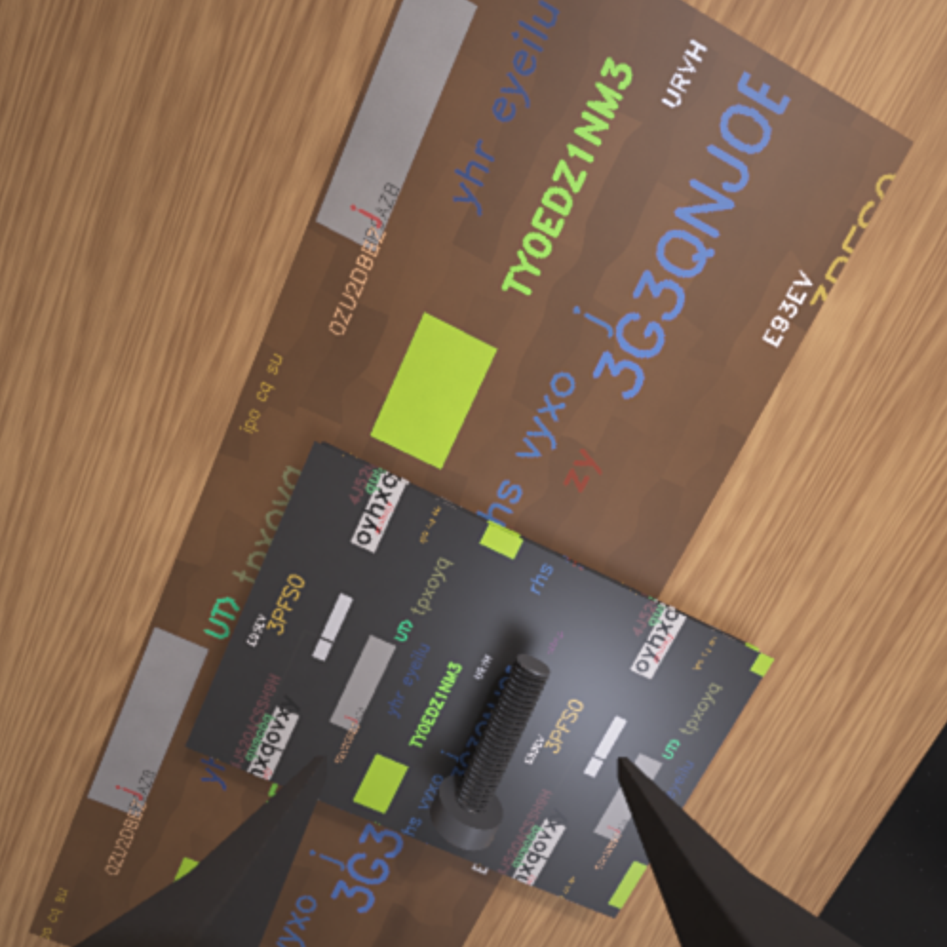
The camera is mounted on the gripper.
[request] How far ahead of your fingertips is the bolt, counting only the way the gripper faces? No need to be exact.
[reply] 3 in
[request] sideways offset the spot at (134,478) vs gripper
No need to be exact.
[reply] 6 in left
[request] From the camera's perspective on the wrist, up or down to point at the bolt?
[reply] Down
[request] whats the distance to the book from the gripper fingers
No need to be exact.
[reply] 4 in
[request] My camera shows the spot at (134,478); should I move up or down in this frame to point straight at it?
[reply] Up
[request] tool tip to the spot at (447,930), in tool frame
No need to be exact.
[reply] 1 in left / 7 in down / 5 in forward
